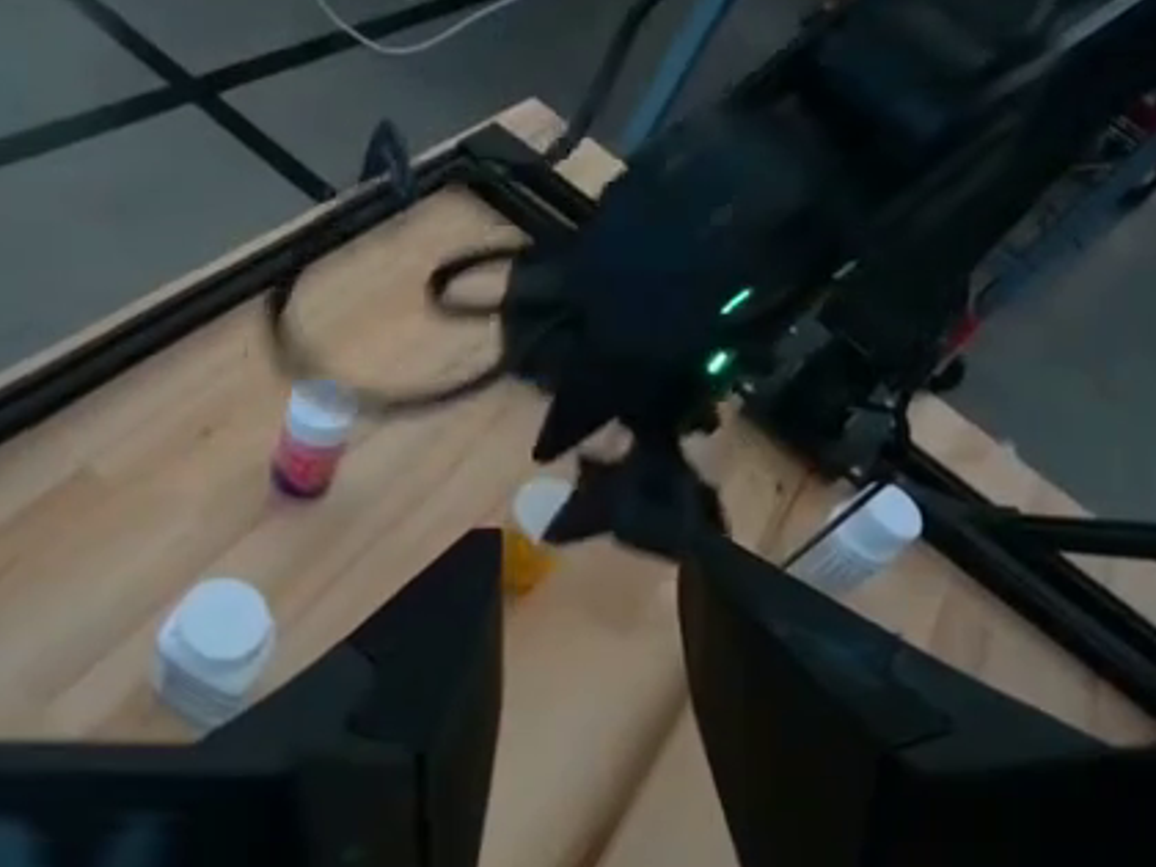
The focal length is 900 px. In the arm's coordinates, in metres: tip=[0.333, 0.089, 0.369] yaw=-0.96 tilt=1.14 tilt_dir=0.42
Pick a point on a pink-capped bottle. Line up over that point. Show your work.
Pink-capped bottle: at (309, 436)
Where the gripper would land: below the picture
Error right in the picture ≈ -0.017 m
Error up in the picture ≈ 0.268 m
Picture right, in the arm's axes = (cos(yaw), sin(yaw)) = (cos(-0.96), sin(-0.96)) = (0.574, -0.819)
Picture up, in the arm's axes = (-sin(yaw), cos(yaw)) = (0.819, 0.574)
Move = error right * picture right + error up * picture up = -0.017 * (0.574, -0.819) + 0.268 * (0.819, 0.574) = (0.210, 0.168) m
New position = tip + move = (0.333, 0.089) + (0.210, 0.168) = (0.543, 0.257) m
Length of the move = sqrt(0.210^2 + 0.168^2) = 0.269 m
Lined up before the move (within 0.02 m)? 0.269 >= 0.02, so no
